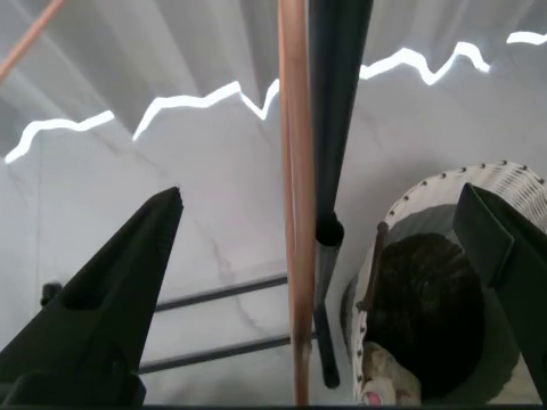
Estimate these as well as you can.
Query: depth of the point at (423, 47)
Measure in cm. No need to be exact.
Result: 115
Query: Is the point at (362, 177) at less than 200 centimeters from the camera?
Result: yes
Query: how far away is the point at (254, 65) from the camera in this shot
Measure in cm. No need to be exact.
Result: 101
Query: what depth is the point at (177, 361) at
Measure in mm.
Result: 966
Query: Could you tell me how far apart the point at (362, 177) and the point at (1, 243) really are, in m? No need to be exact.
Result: 1.09
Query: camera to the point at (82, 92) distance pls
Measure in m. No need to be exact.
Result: 1.09
